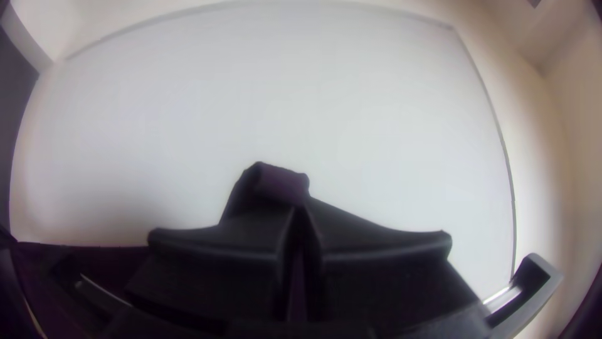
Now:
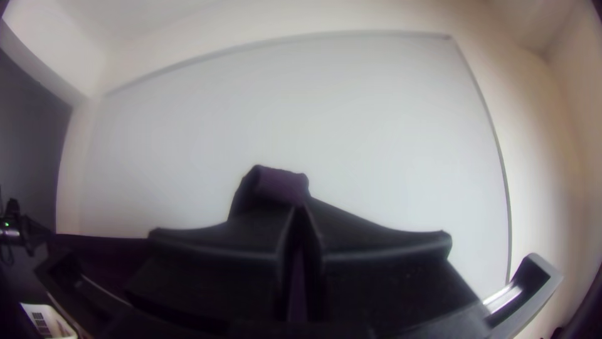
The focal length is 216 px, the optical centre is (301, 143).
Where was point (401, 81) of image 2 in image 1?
[403, 60]
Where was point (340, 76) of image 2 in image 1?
[330, 44]
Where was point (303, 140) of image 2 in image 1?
[274, 113]
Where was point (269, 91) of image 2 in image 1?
[237, 52]
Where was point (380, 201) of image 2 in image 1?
[376, 205]
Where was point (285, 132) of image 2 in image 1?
[250, 100]
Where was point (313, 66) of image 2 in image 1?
[296, 29]
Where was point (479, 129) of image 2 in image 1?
[486, 127]
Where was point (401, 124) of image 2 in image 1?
[403, 107]
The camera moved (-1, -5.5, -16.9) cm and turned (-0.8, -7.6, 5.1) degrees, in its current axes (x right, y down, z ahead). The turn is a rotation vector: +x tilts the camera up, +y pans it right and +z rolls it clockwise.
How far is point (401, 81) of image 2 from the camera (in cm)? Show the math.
Same point in image 1: (403, 60)
Lens distortion: too large to triangulate
Depth by eye ≈ 63.7 cm
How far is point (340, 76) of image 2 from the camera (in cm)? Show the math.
Same point in image 1: (330, 44)
Lens distortion: too large to triangulate
Depth by eye ≈ 65.7 cm
